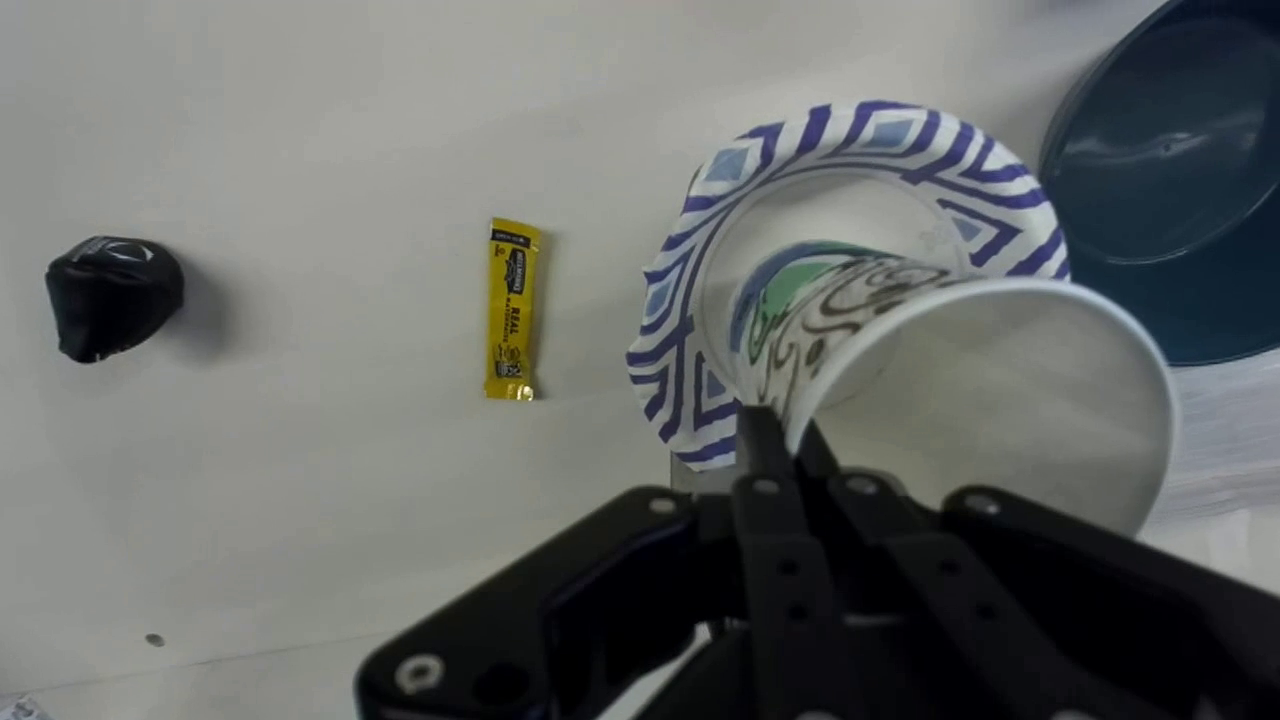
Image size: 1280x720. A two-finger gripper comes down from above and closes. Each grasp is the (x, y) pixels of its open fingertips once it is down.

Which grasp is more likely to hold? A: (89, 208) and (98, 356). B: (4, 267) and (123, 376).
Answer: A

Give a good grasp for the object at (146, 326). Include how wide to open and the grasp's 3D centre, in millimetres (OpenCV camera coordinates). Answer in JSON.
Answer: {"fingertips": [[61, 227], [176, 344]], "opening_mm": 76, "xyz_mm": [-274, -40, 384]}

